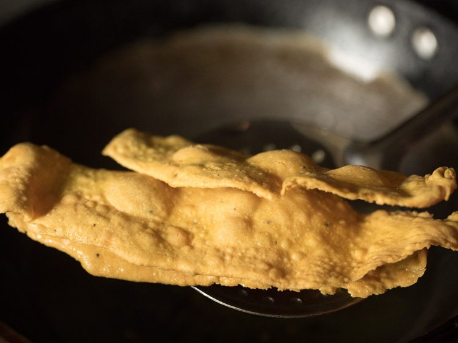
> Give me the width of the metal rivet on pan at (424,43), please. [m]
around 0.017 m
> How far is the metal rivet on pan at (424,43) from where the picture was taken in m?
around 0.418 m
